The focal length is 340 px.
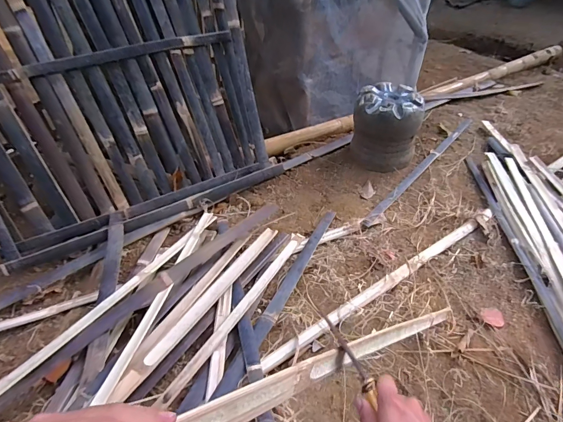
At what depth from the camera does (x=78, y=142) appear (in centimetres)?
110.1

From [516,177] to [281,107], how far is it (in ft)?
3.377

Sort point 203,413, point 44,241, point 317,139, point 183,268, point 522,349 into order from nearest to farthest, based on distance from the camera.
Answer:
point 203,413
point 522,349
point 183,268
point 44,241
point 317,139

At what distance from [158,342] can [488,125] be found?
1.491 m

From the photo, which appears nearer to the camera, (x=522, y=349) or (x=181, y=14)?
(x=522, y=349)

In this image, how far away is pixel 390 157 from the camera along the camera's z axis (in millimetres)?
1215

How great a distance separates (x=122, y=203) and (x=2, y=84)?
1.353ft

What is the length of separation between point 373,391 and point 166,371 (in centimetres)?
51.4

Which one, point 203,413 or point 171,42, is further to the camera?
point 171,42

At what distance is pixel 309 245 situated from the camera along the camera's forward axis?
3.323ft

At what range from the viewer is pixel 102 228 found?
112.7cm

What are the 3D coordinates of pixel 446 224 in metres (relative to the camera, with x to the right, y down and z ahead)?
(0.525, 0.044, 1.039)

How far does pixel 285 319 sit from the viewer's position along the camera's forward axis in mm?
847

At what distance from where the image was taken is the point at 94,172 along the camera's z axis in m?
1.124

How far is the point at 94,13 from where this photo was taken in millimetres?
1029

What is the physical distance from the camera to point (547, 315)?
77.2 centimetres

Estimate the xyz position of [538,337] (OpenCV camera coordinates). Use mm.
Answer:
(613, 301, 746)

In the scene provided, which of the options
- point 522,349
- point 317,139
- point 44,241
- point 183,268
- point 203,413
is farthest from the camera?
point 317,139

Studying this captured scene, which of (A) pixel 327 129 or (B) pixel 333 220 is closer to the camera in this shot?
(B) pixel 333 220

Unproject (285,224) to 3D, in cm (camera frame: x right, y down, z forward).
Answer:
(1.8, 4.4, 109.7)

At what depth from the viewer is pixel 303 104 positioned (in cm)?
150.8

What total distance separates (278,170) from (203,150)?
0.265 metres

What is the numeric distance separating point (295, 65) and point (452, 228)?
91.6 cm
